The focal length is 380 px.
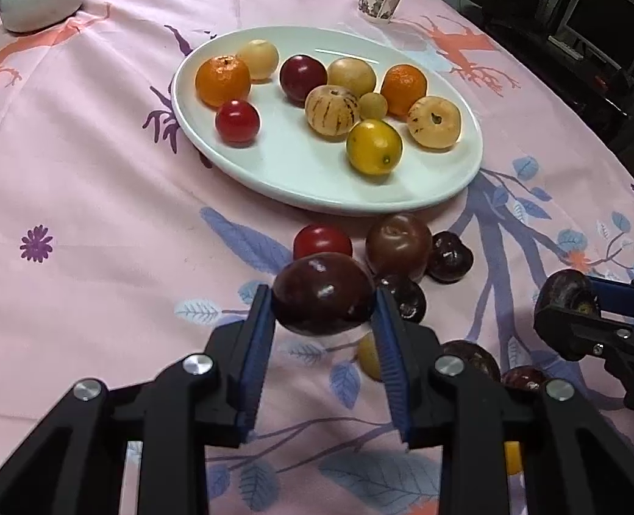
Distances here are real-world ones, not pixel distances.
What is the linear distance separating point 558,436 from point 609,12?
1.668m

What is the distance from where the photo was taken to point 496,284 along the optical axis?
0.769ft

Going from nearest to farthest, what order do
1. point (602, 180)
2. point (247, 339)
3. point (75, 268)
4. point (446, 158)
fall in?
point (247, 339) → point (75, 268) → point (446, 158) → point (602, 180)

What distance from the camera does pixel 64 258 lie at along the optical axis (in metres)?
0.186

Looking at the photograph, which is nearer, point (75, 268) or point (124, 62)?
point (75, 268)

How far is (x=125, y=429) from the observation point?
2.75 inches

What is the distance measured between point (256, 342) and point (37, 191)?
218mm

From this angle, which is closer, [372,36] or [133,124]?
[133,124]

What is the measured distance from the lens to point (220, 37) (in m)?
0.293

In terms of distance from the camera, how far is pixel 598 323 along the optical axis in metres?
0.138

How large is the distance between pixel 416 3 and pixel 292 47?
0.374 m

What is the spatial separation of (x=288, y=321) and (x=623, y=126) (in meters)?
1.048

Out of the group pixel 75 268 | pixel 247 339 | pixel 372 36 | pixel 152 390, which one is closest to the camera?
pixel 152 390

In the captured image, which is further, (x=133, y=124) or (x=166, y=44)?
(x=166, y=44)

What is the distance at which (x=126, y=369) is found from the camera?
0.162m

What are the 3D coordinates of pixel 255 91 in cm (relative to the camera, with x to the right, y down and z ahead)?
(-5.4, -14.1, 29.7)

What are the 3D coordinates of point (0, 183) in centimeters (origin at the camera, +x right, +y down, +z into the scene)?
(-23.3, -4.3, 19.9)

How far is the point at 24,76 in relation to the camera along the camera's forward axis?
26.8 cm

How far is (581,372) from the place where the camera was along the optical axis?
0.202 m

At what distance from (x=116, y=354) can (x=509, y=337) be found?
22.4 centimetres

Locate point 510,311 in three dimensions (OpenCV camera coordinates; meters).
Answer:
(0.127, 0.040, 0.224)

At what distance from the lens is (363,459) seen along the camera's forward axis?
15.9 centimetres

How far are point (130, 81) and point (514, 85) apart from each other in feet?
1.494
